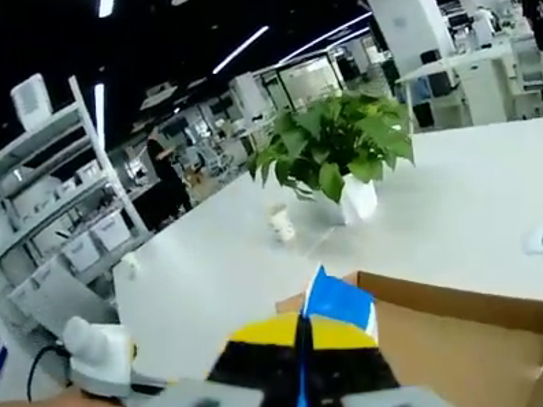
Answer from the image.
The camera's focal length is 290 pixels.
Operator: how far is point (x=391, y=26) from point (x=383, y=51) in real life
Round it.
Robot: 0.6 metres
Operator: What's the camera's distance to point (x=129, y=175)? Round it.
Robot: 5.7 metres
Operator: Taking 7 metres as the threshold, is point (x=490, y=7) beyond it from the camera? (Y/N)
Robot: N
Operator: Where along the depth axis is point (x=170, y=230), counting from the camera? Round it.
Robot: 1.5 metres
Operator: depth from camera for point (x=219, y=153)
Round it.
Robot: 5.9 metres
Operator: What's the length of the vector from point (x=490, y=7) to point (x=170, y=230)? Round it.
Robot: 6.4 metres
Operator: More than 6.8 metres between the camera and point (x=391, y=26)? (Y/N)
Robot: N
Operator: Range to point (x=383, y=51)? Round it.
Robot: 4.9 metres
